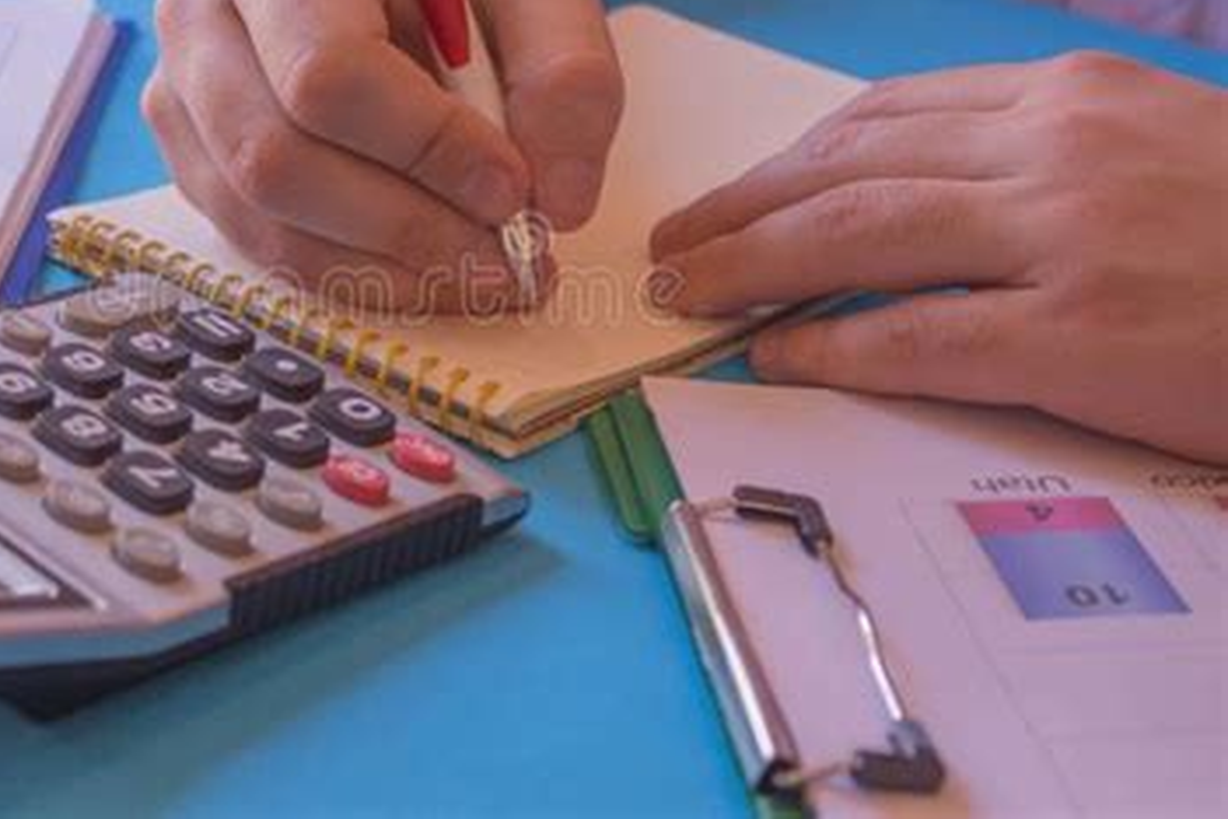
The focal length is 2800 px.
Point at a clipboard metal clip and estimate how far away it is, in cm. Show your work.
Position in the image: (750, 673)
Edge pixels: (694, 502), (872, 789)
Apparent size = sqrt((872 - 694)^2 + (789 - 502)^2) = 338 px
True size: about 6.1 cm
Depth = focal length * true size / apparent size = 2800 * 6.1 / 338 = 50.5 cm
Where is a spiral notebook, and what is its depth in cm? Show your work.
Position in the image: (603, 260)
Edge pixels: (64, 260), (855, 92)
Apparent size = sqrt((855 - 64)^2 + (260 - 92)^2) = 809 px
True size: about 18.3 cm
Depth = focal length * true size / apparent size = 2800 * 18.3 / 809 = 63.3 cm
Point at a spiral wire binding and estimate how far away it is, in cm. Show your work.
Position in the image: (288, 323)
Edge pixels: (54, 225), (488, 411)
Apparent size = sqrt((488 - 54)^2 + (411 - 225)^2) = 472 px
True size: about 10.3 cm
Depth = focal length * true size / apparent size = 2800 * 10.3 / 472 = 61.1 cm
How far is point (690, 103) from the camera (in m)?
0.74
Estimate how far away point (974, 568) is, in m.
0.55
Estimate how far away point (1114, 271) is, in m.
0.59
